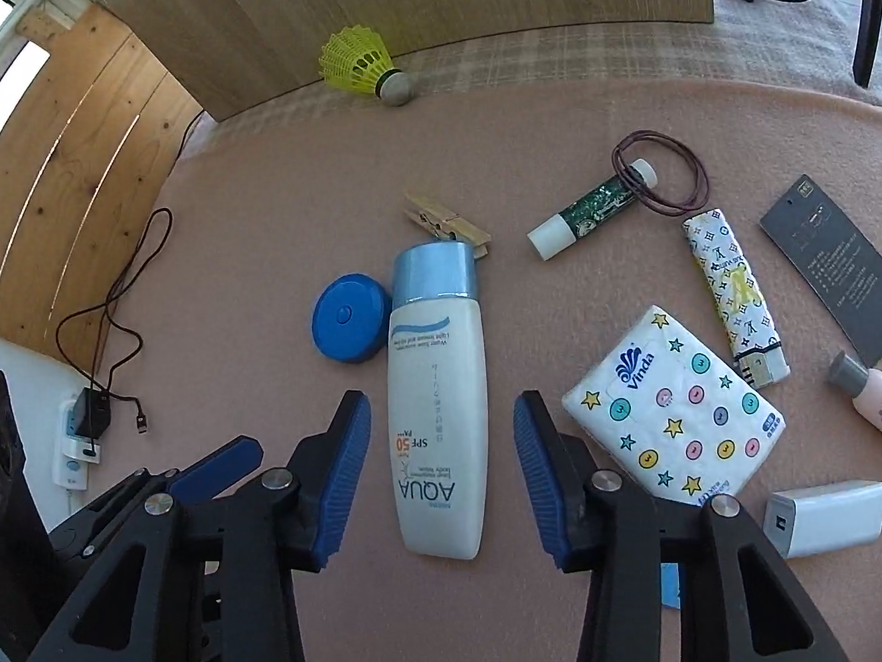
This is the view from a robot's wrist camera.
camera-to-yellow shuttlecock at (366, 64) distance = 10.7 in
the white sunscreen bottle at (436, 405) physical width = 1.7 in
the patterned lighter at (734, 292) observed depth = 5.5 in
proximity winner the tissue pack at (673, 409) vs the white sunscreen bottle at (436, 405) = the tissue pack
